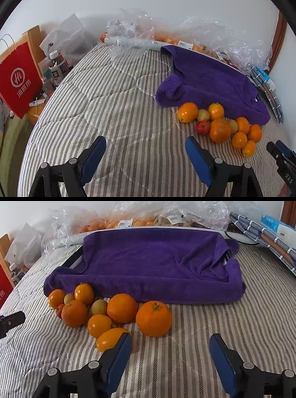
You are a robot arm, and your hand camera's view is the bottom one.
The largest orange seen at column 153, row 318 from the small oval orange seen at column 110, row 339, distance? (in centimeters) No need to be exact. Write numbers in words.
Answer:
Five centimetres.
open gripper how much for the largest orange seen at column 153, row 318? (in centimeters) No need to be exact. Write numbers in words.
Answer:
Four centimetres.
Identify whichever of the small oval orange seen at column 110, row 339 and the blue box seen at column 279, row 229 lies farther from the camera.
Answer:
The blue box.
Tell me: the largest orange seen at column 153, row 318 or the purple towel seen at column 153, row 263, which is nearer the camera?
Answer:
The largest orange.
